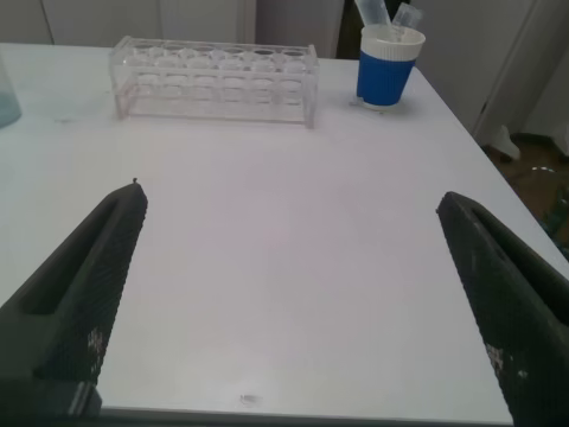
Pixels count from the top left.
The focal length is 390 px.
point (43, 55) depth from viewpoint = 58.6 centimeters.
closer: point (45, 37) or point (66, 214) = Point (66, 214).
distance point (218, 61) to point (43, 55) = 33.0 centimeters.
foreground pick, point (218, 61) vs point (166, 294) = Point (166, 294).
